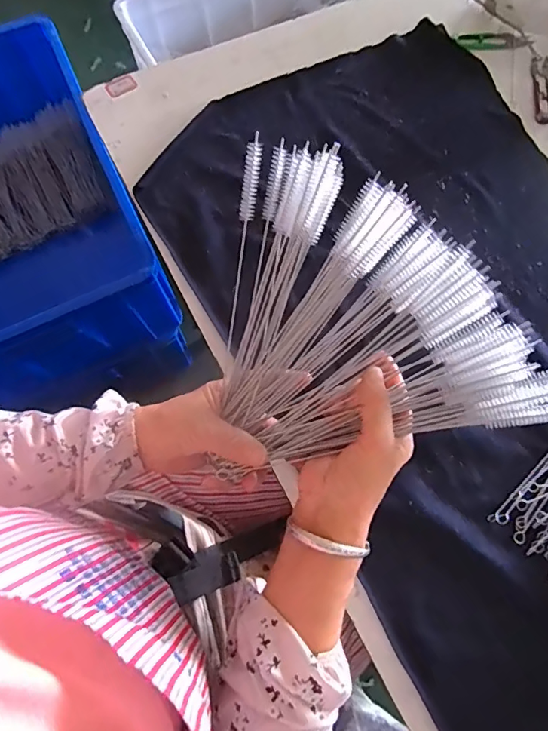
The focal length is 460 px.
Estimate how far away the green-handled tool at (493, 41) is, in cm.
63.3
